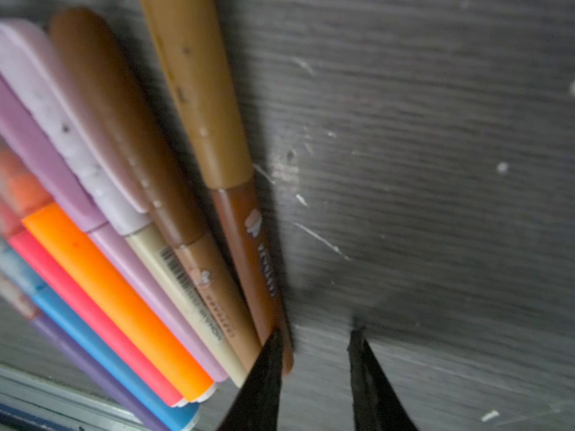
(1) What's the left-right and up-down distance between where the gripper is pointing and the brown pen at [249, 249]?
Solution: Left 2.0 cm; up 3.7 cm
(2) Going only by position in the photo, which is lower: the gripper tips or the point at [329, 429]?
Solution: The point at [329, 429]
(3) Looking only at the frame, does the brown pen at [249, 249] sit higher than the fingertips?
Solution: Yes
